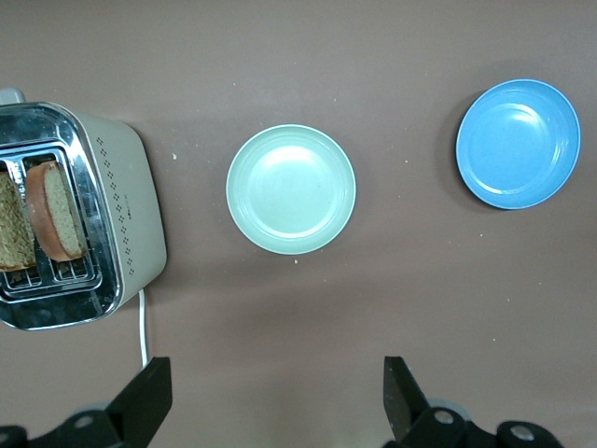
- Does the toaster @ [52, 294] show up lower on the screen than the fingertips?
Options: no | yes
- no
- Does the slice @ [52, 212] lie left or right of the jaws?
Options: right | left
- left
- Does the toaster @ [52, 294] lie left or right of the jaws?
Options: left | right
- left
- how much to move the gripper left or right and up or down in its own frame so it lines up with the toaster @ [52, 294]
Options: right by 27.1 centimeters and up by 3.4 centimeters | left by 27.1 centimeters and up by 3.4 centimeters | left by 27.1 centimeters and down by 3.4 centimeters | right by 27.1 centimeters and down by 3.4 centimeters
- left by 27.1 centimeters and down by 3.4 centimeters
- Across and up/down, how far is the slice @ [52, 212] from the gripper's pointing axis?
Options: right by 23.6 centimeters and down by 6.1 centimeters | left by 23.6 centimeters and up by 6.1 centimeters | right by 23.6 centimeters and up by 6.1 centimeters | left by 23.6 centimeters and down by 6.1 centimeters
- left by 23.6 centimeters and up by 6.1 centimeters
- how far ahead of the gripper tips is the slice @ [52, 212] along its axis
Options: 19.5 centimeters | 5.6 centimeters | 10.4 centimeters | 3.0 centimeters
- 19.5 centimeters
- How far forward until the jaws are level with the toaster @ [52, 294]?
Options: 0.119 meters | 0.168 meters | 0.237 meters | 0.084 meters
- 0.237 meters
